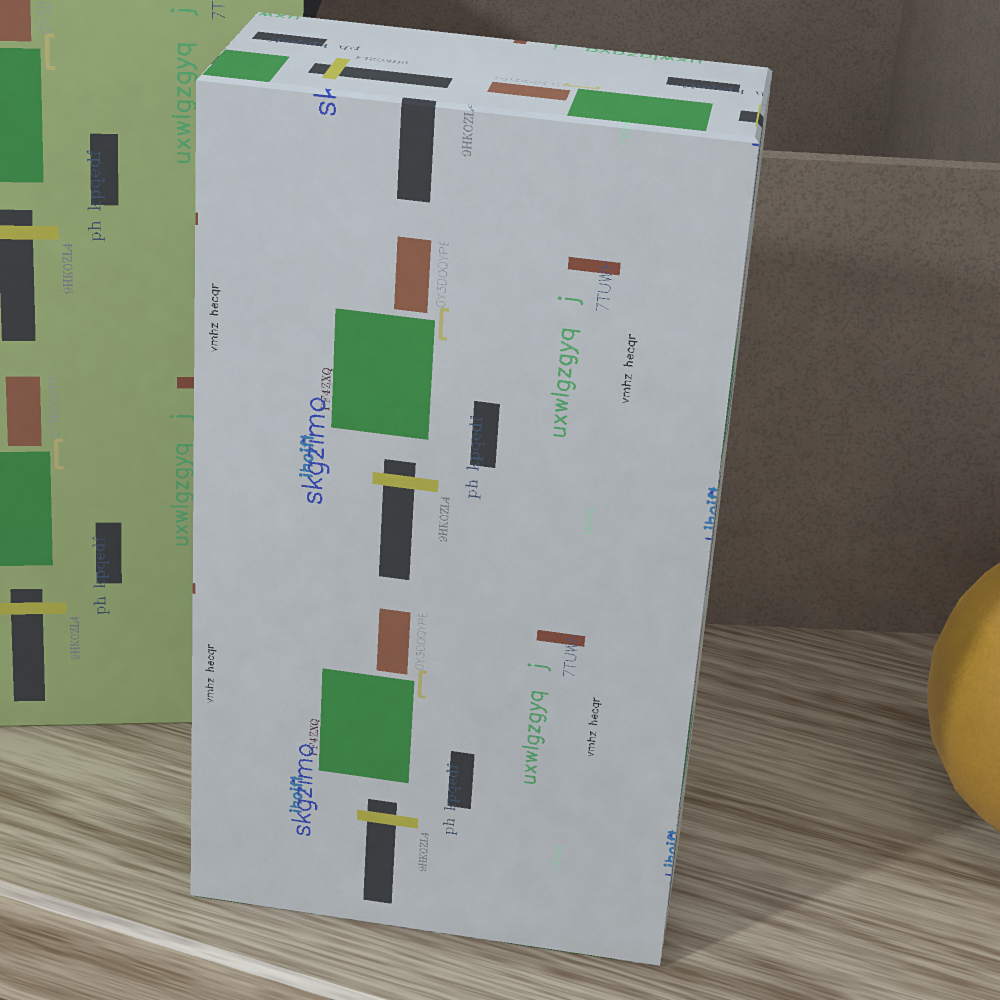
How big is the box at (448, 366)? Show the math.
Actual size ≈ 17.3 cm
Opposite edges: (381, 923), (489, 37)
Size in the image = √((489 - 381)² + (923 - 37)²) = 893 px
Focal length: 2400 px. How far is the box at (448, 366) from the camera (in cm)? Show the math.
Distance = focal length · actual size / size in the image = 2400 · 17.3 / 893 = 46.5 cm
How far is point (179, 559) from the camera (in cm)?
51.2
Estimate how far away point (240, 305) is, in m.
0.42
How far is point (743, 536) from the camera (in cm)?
57.5
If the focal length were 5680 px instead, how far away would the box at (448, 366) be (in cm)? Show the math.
Distance = focal length · actual size / size in the image = 5680 · 17.3 / 893 = 110.0 cm
